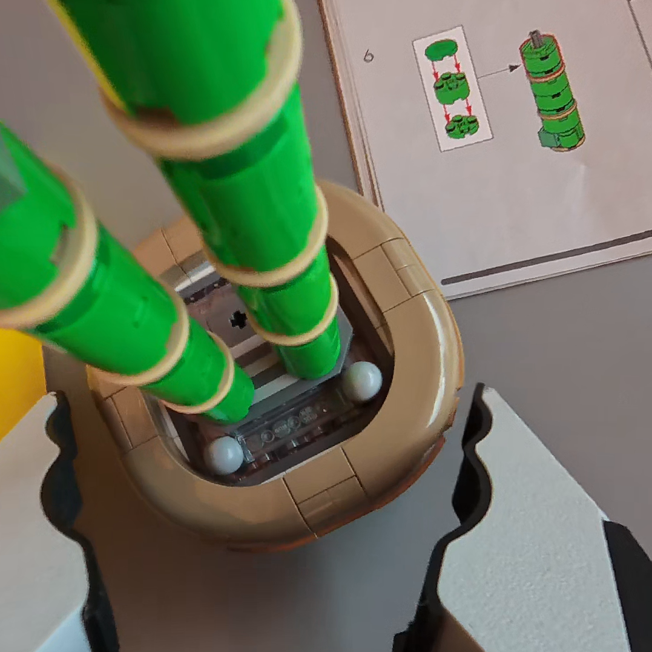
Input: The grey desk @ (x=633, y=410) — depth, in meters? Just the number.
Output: 0.164
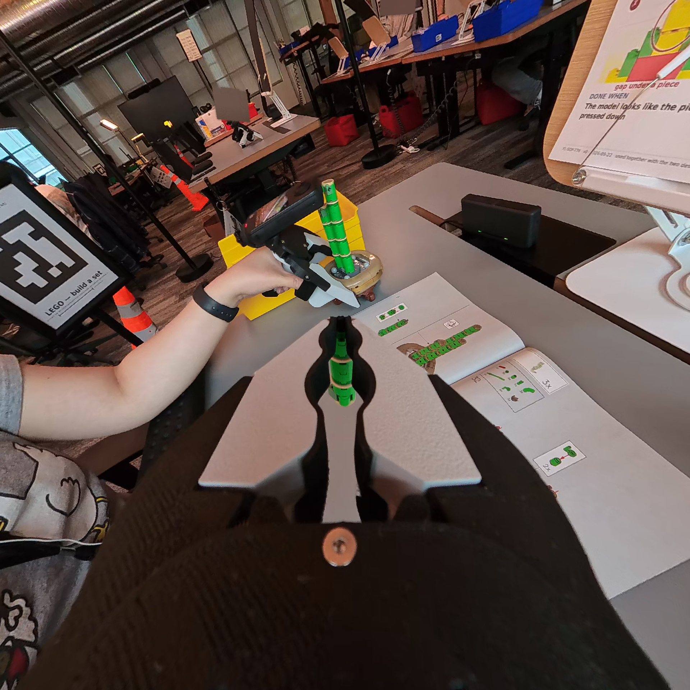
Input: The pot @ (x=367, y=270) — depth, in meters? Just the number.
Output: 0.455
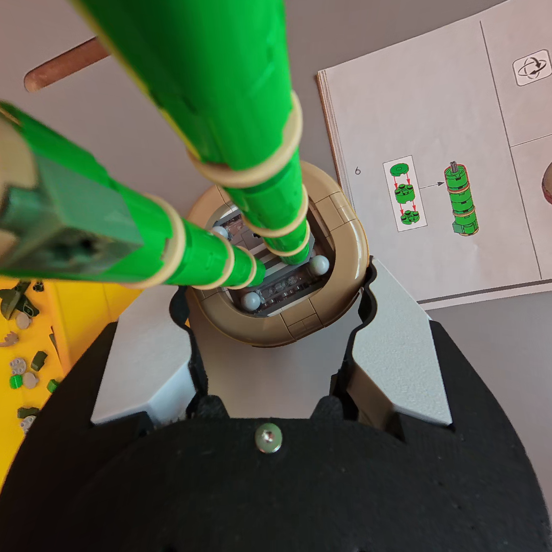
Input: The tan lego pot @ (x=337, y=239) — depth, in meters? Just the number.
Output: 0.115
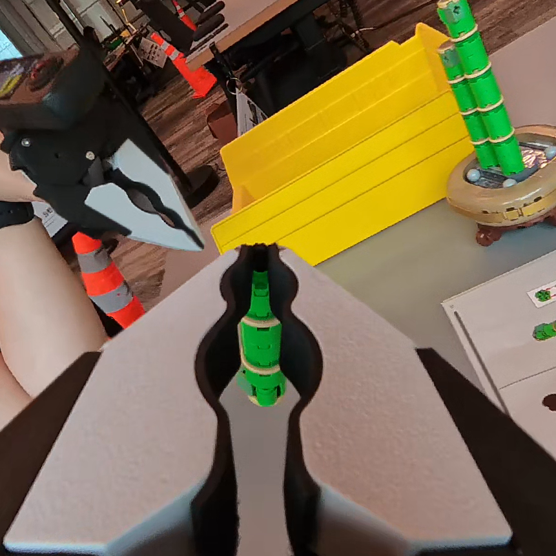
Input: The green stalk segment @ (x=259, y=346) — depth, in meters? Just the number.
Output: 0.150
